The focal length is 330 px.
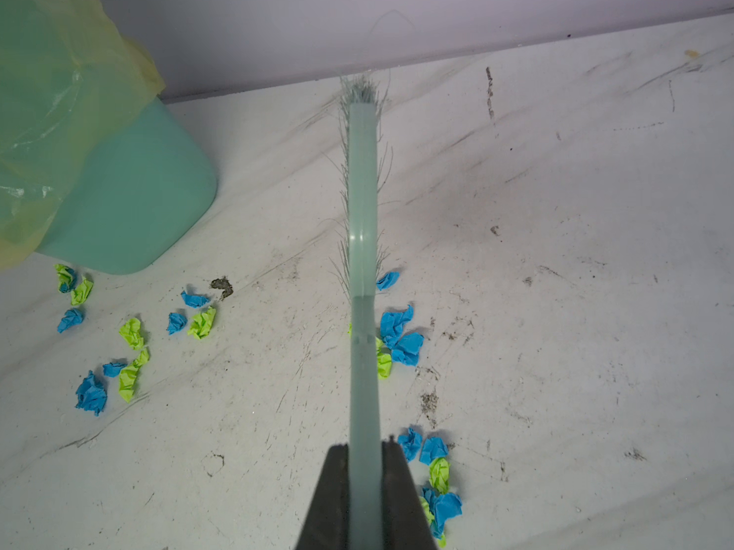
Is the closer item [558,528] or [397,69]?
[558,528]

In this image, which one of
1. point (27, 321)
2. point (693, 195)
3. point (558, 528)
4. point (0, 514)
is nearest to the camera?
point (558, 528)

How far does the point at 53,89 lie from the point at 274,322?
242mm

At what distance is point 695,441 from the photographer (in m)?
0.255

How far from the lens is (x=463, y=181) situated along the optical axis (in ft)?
1.172

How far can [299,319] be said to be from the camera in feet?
1.144

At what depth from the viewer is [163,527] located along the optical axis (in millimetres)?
313

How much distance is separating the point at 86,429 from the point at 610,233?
0.571 metres

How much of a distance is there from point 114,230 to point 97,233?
0.014 meters

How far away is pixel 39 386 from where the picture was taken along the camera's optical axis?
391 mm

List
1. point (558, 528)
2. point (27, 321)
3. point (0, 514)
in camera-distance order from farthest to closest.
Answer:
point (27, 321) > point (0, 514) > point (558, 528)

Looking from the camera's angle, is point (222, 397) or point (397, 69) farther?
point (397, 69)

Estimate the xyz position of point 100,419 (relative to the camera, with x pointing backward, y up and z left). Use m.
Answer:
(-0.361, -0.149, 0.293)

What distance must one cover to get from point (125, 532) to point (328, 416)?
0.225m

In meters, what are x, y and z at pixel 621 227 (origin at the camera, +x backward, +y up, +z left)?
(-0.311, 0.041, -0.234)

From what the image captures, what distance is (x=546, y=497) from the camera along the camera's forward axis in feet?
0.862

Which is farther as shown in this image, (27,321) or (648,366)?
(27,321)

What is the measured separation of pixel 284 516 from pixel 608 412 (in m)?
0.285

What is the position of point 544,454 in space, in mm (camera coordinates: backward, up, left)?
(-271, -135, -142)

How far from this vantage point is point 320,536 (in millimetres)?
64

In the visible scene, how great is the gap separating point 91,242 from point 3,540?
30.8cm

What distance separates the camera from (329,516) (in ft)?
0.223

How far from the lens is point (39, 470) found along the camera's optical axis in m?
0.358
